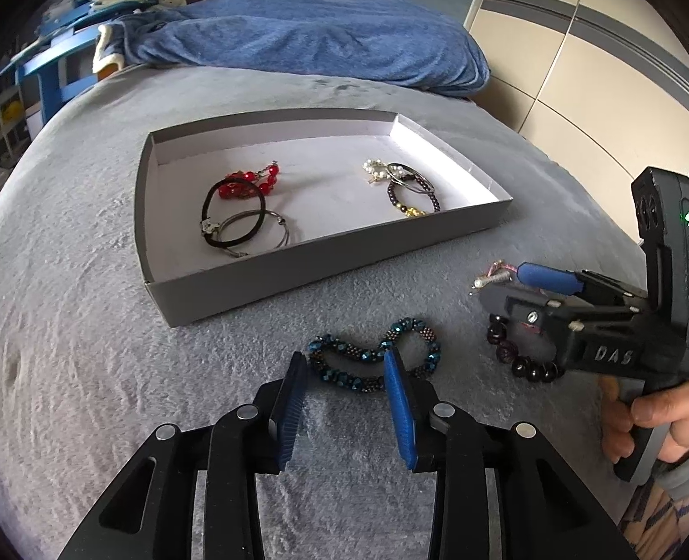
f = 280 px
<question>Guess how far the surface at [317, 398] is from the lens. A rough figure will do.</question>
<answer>12 cm</answer>
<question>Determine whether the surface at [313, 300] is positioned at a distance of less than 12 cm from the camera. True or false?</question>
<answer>False</answer>
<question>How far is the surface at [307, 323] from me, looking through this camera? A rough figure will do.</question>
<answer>14 cm</answer>
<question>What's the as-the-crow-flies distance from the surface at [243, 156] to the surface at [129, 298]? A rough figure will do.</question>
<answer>17 cm</answer>
